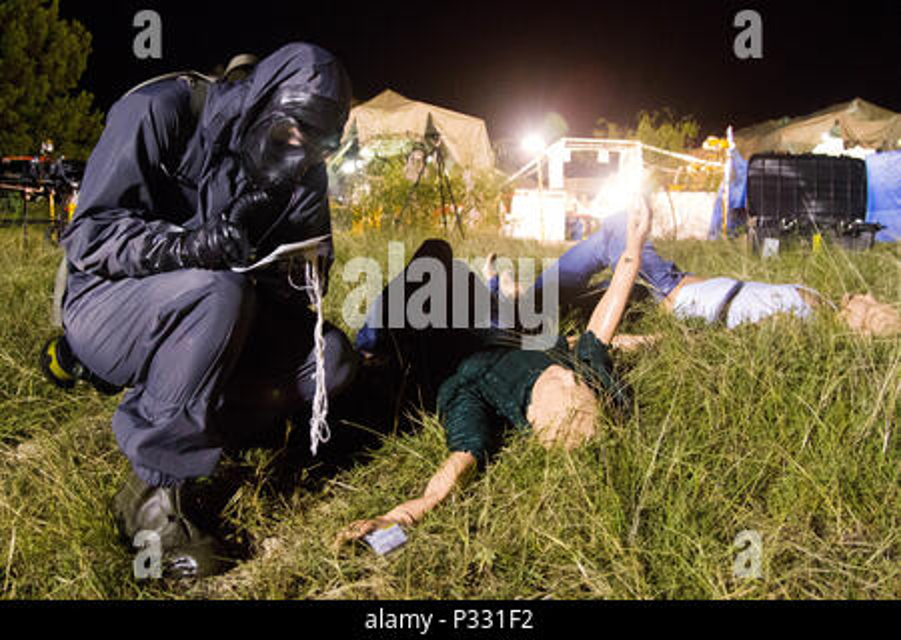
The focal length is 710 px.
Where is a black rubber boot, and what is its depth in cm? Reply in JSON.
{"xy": [169, 529], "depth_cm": 127.8}
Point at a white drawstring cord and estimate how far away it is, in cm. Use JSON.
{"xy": [319, 353], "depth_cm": 142.0}
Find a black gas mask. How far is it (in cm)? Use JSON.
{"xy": [289, 139], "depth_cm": 133.5}
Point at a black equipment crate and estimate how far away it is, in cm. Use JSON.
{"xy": [807, 199], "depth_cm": 442.0}
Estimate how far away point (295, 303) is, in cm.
163.3
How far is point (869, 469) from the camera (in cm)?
131.0
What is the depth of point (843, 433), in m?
1.40
